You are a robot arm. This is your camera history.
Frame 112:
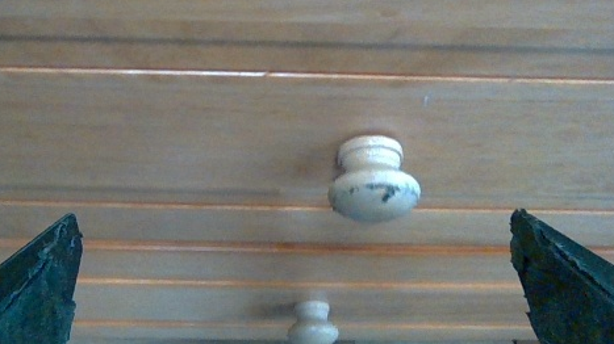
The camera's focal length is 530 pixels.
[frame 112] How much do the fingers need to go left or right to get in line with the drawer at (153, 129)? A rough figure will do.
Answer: 3 centimetres to the left
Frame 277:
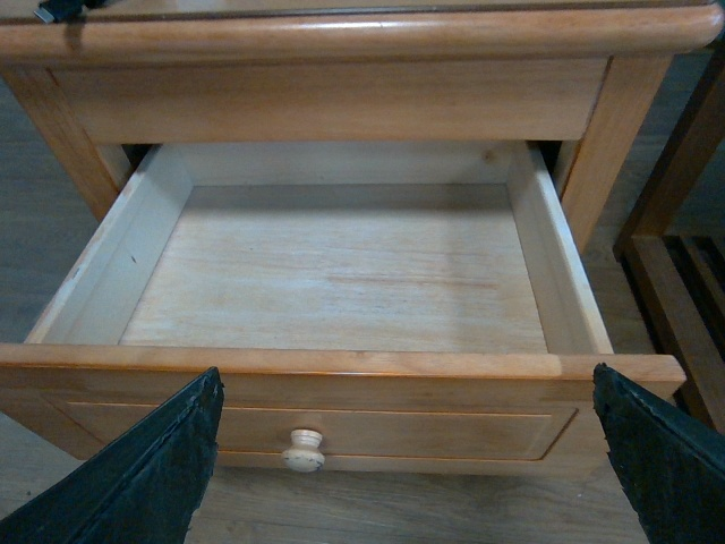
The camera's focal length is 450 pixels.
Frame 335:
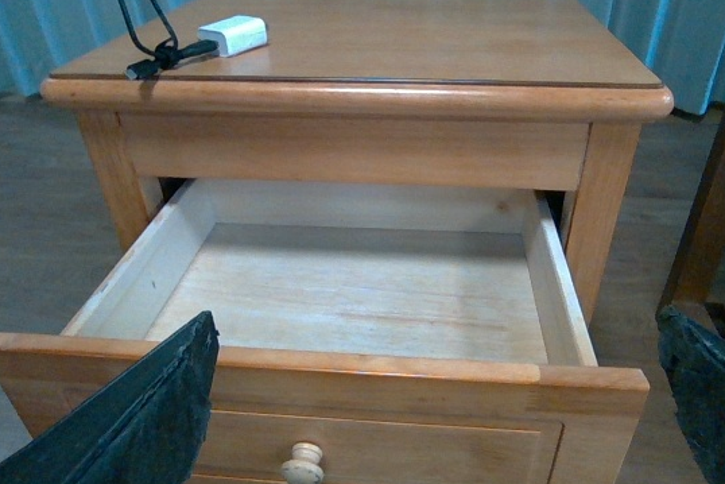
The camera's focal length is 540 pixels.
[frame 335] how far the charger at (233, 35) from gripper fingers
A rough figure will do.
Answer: 41 centimetres
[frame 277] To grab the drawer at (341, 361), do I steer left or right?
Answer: Left
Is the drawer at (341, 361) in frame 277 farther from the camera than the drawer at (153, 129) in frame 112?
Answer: Yep
